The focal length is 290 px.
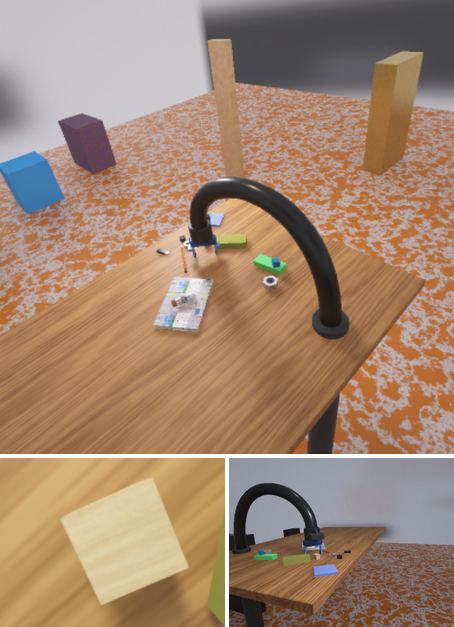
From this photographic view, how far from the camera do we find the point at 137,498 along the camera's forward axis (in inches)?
2.58

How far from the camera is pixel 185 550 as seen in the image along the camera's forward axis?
9.1 cm

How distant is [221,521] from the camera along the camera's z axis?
0.09 m

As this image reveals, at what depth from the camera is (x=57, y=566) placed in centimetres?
9.1

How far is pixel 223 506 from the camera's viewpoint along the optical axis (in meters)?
0.09

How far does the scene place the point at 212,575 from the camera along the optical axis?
93 millimetres

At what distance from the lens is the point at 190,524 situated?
0.295 feet

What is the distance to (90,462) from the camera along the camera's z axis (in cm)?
8.6

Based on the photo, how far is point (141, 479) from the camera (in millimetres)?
87
